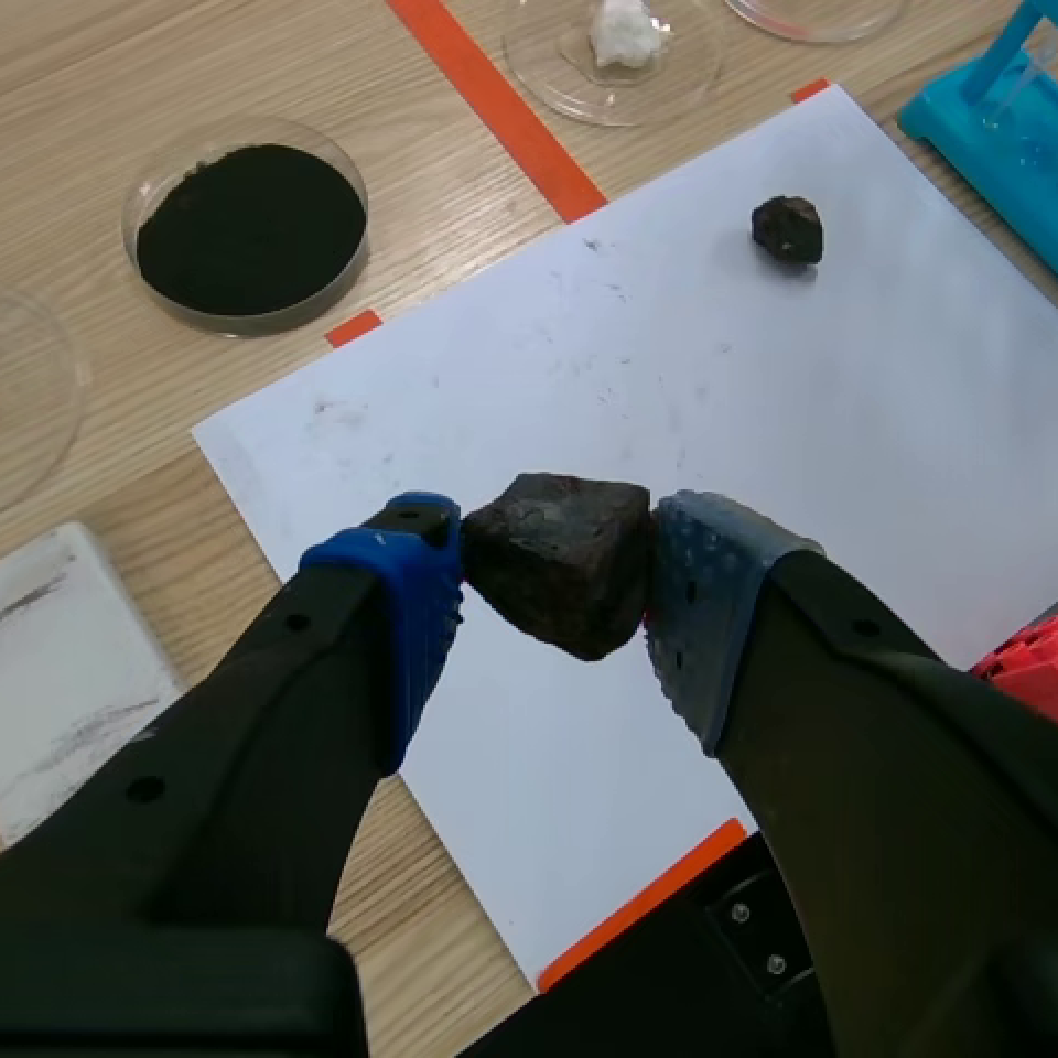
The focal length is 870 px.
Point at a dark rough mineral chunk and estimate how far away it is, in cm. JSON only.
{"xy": [558, 549], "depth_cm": 13.4}
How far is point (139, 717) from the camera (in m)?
0.25
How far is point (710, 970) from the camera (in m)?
0.25
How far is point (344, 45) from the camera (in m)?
0.35
